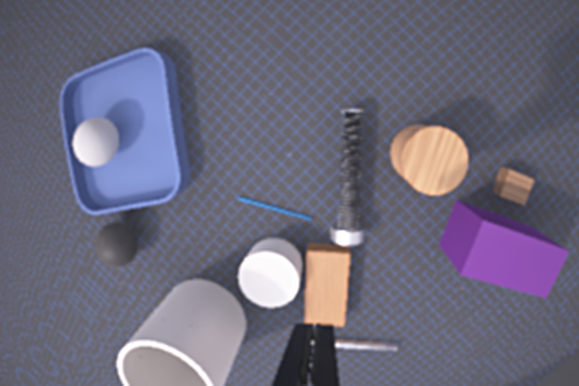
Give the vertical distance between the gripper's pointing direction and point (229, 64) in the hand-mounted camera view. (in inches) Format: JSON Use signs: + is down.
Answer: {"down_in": -5.1}
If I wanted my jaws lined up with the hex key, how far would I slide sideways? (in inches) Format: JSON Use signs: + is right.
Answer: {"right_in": 1.3}
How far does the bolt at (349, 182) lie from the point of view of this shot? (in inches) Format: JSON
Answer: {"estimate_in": 9.7}
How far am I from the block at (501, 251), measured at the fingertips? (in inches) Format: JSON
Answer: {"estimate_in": 5.8}
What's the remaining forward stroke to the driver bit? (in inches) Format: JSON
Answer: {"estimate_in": 5.5}
